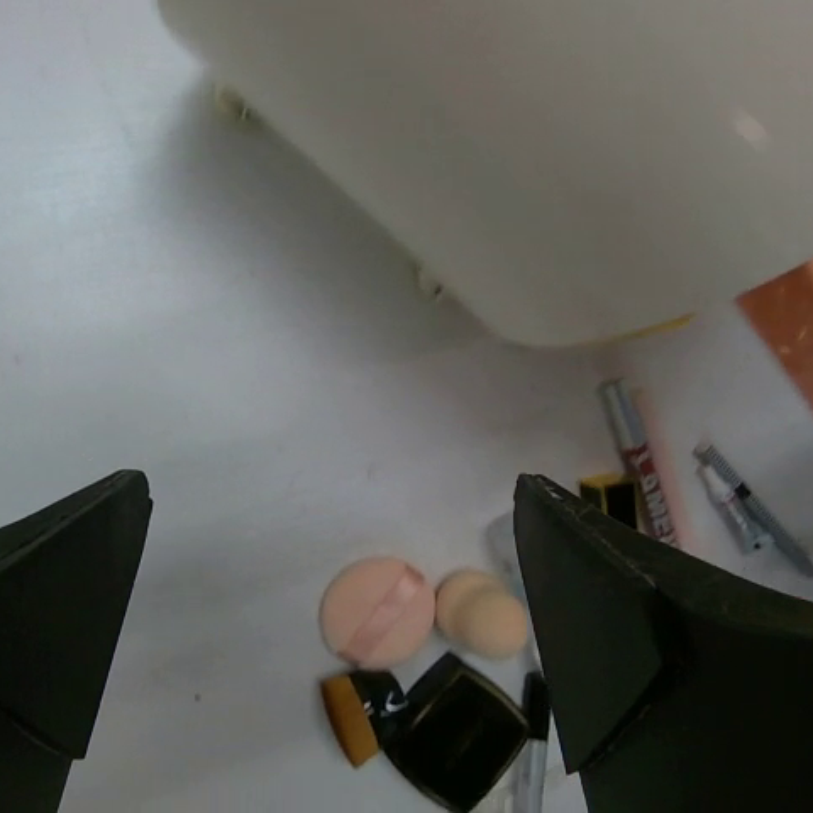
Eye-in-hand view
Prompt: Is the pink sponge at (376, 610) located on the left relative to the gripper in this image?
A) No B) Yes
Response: A

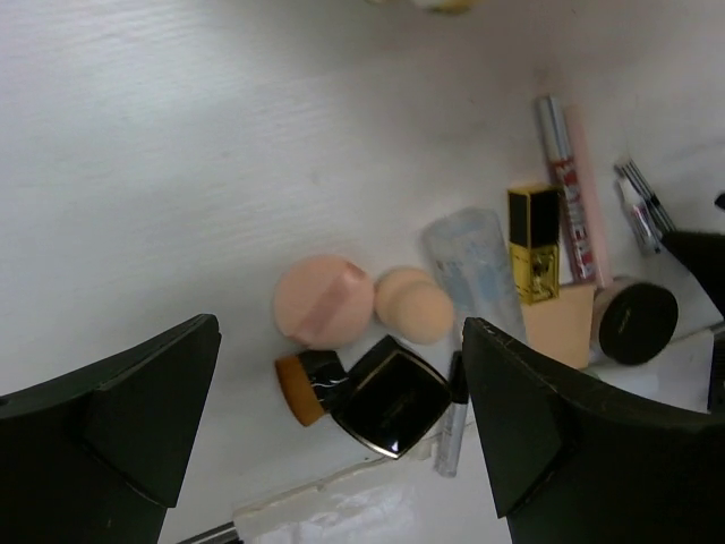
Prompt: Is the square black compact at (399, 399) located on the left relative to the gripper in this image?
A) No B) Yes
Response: A

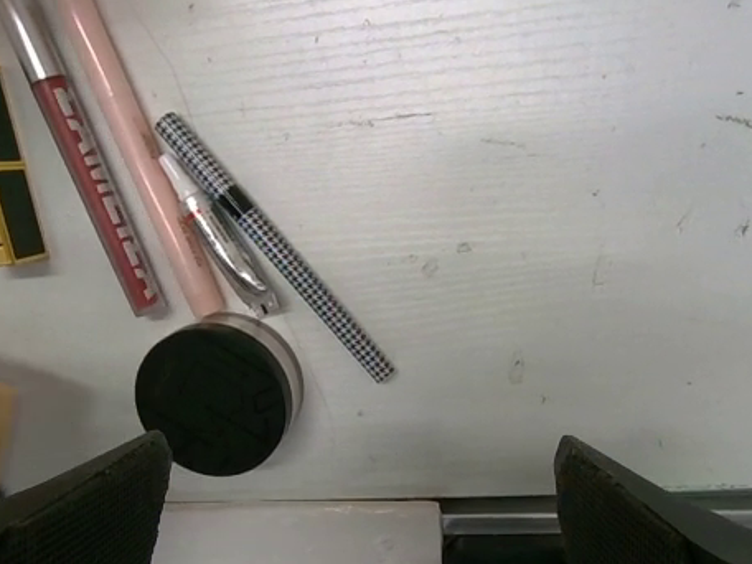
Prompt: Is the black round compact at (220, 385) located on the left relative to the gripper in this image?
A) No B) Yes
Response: B

